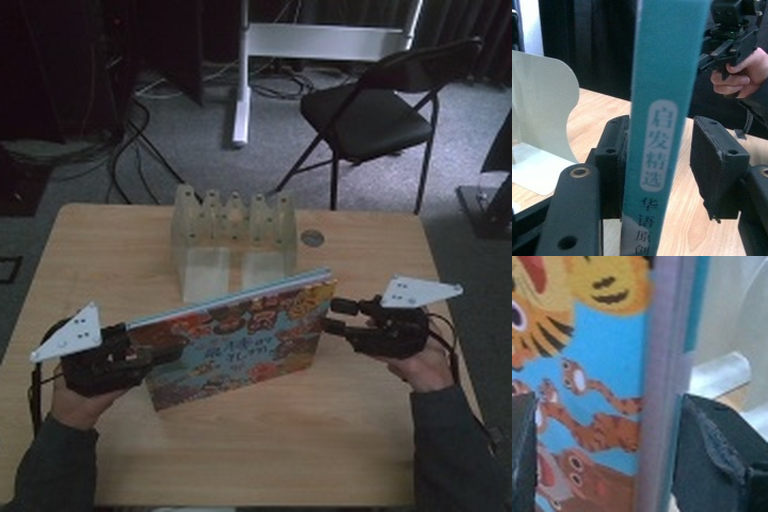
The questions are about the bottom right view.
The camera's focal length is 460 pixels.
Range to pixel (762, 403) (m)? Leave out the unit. 0.37
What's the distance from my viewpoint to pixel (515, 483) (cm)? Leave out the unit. 7
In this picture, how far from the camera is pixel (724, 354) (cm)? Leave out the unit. 42
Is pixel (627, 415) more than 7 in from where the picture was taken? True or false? False
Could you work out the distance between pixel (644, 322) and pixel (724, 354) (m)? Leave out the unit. 0.33
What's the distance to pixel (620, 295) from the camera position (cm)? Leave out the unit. 9
